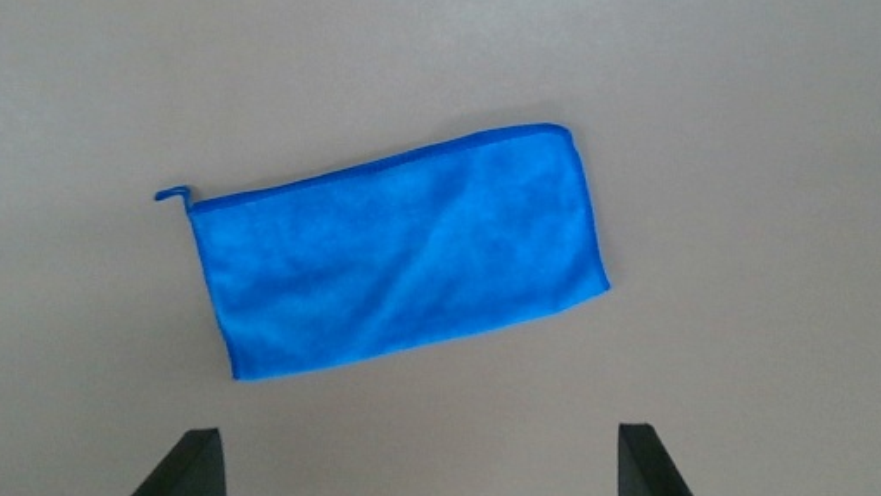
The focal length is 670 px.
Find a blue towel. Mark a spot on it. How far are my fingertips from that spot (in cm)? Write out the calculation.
Where the fingertips would meet: pixel (421, 438), depth ≈ 16.4 cm
Blue towel: pixel (463, 235), depth ≈ 50.6 cm
Forward = object depth - fingertip depth = 50.6 - 16.4 = 34.2 cm
Right of the fingertips ≈ 0.9 cm
Down from the fingertips ≈ -2.9 cm
Distance = √(forward² + right² + down²) = √(34.2² + 0.9² + (-2.9)²) = 34.3 cm
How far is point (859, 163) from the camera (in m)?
0.506
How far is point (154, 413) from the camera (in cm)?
52.4
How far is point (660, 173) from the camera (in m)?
0.503
